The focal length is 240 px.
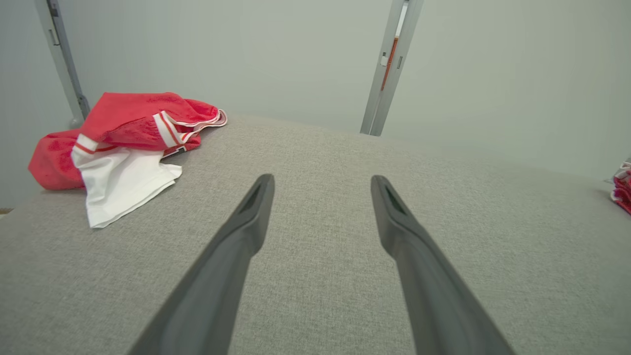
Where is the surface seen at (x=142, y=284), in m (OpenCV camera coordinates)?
(-0.138, 0.092, 0.188)

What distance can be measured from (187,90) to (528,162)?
1239mm

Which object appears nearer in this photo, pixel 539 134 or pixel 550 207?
pixel 550 207

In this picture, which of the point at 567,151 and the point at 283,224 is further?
the point at 567,151

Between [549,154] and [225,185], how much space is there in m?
1.102

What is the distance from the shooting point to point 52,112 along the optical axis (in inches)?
23.34

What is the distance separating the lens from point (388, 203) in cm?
8.6

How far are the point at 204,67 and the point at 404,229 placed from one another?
867 millimetres

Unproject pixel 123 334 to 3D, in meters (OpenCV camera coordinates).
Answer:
(-0.135, 0.116, 0.161)

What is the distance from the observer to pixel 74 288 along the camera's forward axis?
17.8 cm

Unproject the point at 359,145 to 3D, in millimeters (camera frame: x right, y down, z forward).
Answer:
(81, -44, 434)

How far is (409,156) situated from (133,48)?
900 mm

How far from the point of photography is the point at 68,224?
0.222 m

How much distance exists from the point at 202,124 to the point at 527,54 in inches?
35.48

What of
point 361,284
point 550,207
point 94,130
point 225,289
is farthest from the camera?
point 550,207

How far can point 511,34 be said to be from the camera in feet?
2.156

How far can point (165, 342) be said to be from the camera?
4.9 centimetres

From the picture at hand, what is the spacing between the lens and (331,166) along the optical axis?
1.161ft

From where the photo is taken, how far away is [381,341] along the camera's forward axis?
0.587 feet

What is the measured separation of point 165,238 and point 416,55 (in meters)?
0.771

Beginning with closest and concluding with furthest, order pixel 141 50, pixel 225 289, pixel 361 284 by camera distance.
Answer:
1. pixel 225 289
2. pixel 361 284
3. pixel 141 50

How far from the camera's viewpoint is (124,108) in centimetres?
29.6

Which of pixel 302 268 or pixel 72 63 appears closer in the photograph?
pixel 302 268
